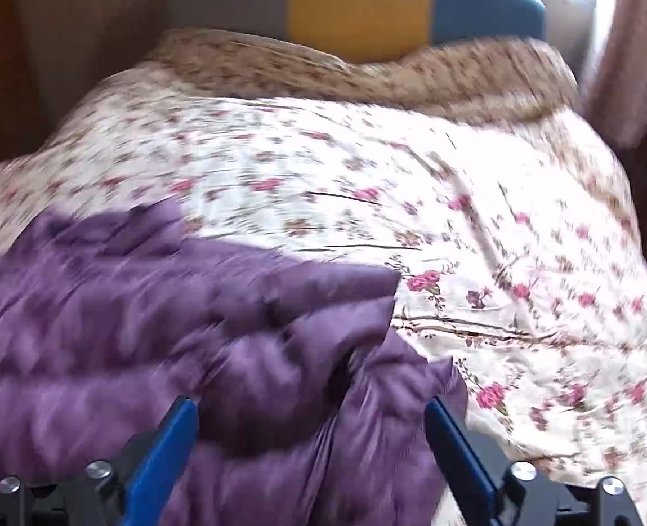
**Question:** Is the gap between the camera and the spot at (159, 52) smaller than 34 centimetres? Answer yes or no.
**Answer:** no

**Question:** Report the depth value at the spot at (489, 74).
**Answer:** about 80.5 centimetres

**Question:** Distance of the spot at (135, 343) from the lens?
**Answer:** about 14.8 centimetres

